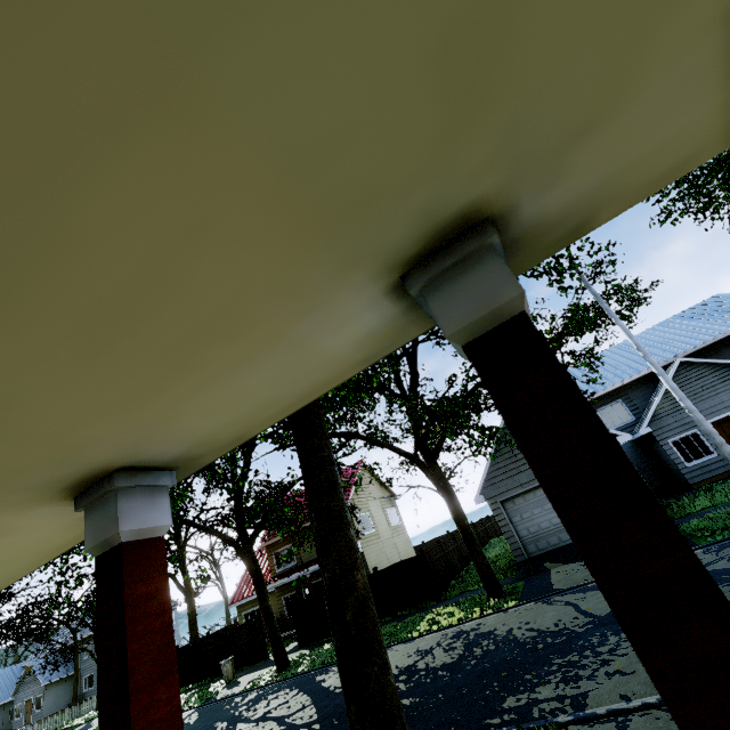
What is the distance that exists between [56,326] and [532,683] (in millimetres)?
9120

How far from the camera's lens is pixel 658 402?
61.1 feet

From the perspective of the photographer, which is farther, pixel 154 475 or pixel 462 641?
pixel 462 641

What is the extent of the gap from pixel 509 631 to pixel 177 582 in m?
28.1

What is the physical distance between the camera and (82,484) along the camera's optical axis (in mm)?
1076

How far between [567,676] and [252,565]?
49.1ft

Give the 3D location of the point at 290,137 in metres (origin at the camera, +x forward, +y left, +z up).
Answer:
(0.46, 0.09, 0.28)

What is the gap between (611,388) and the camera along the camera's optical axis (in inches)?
866

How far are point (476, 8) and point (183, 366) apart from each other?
74cm

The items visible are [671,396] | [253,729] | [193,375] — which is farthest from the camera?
[671,396]

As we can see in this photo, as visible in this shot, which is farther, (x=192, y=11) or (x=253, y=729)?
(x=253, y=729)

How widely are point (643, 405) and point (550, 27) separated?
26.7 metres

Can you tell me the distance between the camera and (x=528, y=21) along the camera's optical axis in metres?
0.44

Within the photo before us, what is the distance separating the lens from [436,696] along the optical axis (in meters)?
7.70

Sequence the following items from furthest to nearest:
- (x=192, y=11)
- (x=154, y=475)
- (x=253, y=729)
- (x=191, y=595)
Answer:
(x=191, y=595) > (x=253, y=729) > (x=154, y=475) > (x=192, y=11)

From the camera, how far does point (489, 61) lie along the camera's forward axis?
46 cm

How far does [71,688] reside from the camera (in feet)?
131

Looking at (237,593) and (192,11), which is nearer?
(192,11)

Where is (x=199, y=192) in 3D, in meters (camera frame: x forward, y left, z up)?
(0.47, 0.22, 0.22)

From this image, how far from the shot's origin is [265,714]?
1121 cm

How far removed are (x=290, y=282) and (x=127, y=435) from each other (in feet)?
2.06

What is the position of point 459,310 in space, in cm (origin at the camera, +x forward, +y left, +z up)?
(71, -18, 10)

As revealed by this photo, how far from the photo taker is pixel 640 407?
21.6m
